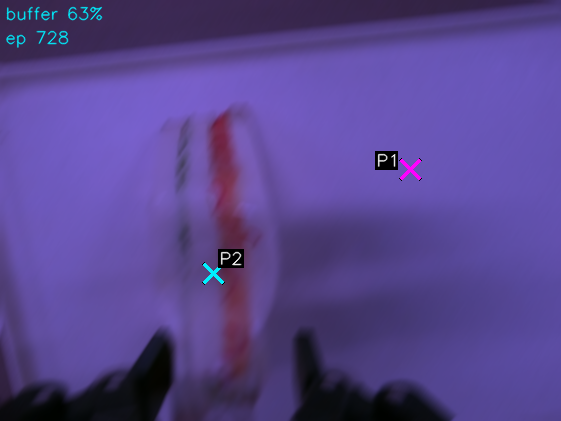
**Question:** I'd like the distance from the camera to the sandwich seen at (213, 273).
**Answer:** around 13.0 centimetres

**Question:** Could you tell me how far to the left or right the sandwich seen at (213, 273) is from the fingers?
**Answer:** 0.6 centimetres to the left

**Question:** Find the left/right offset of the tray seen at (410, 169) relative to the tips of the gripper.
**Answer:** 9.9 centimetres to the right

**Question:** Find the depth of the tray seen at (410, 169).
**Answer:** around 21.1 centimetres

